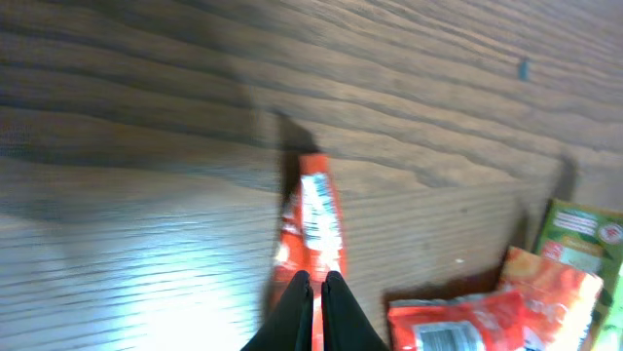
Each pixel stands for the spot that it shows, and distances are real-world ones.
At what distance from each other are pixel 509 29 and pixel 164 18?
206 mm

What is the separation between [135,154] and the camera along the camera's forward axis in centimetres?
11.1

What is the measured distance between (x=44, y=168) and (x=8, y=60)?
0.032m

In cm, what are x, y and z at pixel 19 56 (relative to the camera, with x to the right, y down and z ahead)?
(-8.7, -3.5, 9.2)

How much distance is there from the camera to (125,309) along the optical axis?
118 millimetres

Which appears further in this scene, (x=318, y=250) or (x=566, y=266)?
(x=566, y=266)

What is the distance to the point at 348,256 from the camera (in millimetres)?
167

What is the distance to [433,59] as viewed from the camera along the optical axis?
174 millimetres

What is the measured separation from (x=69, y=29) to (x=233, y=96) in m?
0.054

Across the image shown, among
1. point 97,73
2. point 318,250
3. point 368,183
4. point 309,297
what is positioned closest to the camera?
point 309,297

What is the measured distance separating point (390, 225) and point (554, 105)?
7.13 inches

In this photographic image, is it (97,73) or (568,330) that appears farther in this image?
(568,330)

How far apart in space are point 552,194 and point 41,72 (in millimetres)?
338

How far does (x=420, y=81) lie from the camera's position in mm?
172

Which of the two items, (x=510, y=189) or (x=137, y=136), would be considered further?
(x=510, y=189)

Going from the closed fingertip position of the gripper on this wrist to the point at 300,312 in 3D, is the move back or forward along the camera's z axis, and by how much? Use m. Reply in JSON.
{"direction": "back", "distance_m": 0.025}

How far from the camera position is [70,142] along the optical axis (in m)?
0.102

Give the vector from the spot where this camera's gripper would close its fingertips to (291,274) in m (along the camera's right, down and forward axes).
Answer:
(-0.009, 0.010, 0.044)

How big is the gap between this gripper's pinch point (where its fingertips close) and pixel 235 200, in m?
0.054

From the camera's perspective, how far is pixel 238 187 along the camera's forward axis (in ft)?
0.433

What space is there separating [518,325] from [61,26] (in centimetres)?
27.8

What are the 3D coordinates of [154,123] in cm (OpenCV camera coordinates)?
(-5.7, -1.9, 11.2)

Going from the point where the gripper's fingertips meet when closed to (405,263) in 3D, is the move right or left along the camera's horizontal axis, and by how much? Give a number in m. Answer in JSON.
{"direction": "right", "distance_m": 0.056}

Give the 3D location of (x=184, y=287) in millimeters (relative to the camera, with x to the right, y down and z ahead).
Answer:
(-52, 45, 127)

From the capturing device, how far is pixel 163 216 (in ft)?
0.391

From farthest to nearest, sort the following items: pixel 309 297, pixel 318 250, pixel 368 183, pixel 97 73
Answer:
pixel 368 183 → pixel 318 250 → pixel 97 73 → pixel 309 297

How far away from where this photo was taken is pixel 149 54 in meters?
0.108
